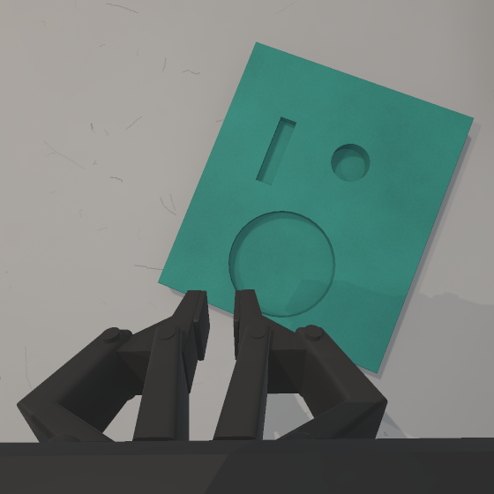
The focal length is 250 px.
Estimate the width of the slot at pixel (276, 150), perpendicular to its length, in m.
0.009 meters
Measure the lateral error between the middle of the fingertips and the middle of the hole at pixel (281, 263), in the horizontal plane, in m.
0.031 meters
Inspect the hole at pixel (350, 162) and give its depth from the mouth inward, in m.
0.006 meters
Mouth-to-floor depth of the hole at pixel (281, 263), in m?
0.004 meters
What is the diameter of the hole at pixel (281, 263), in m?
0.055 meters
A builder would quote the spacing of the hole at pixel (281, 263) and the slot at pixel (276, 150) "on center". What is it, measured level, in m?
0.059 meters
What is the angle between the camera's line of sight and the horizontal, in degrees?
87°
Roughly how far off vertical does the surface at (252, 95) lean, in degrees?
90°
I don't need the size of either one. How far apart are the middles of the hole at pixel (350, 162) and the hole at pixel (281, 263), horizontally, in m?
0.063 meters
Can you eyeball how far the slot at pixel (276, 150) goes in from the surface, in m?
0.004 meters
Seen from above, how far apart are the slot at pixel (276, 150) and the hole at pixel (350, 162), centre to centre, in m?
0.039 meters
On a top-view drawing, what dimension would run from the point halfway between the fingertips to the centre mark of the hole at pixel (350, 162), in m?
0.092 meters
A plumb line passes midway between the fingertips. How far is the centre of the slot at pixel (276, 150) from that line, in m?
0.079 meters
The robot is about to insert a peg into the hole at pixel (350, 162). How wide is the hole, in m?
0.020 meters
